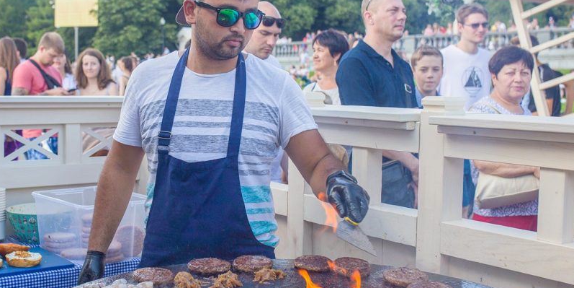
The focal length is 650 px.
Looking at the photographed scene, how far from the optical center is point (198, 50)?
262 cm

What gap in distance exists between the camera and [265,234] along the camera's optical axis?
8.61ft

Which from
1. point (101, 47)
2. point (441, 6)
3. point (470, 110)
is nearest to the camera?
point (470, 110)

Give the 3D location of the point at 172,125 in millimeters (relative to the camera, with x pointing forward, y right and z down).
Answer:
(2542, -448, -73)

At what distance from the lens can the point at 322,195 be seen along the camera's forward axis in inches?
98.0

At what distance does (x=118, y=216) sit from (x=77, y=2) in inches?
661

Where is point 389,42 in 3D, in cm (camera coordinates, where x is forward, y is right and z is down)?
(463, 73, -71)

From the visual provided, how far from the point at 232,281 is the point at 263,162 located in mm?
589

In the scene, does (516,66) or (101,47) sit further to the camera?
(101,47)

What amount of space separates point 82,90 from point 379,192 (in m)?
4.97

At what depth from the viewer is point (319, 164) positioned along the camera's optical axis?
8.69 ft

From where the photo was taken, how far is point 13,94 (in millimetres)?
6261

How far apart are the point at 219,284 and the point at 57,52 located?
5062mm

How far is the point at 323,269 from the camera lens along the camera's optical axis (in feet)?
7.72

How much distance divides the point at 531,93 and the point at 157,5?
4200 centimetres

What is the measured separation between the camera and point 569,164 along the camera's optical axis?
7.43ft

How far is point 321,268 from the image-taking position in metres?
2.36

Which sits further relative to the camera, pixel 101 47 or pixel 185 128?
pixel 101 47

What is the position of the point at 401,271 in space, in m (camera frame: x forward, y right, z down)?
(2.33, 0.40, 0.45)

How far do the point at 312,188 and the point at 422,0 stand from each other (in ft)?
190

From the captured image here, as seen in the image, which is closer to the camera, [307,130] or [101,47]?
[307,130]

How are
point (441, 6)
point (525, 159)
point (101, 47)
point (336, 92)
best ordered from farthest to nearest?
point (101, 47), point (441, 6), point (336, 92), point (525, 159)

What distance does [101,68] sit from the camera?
7.21 m
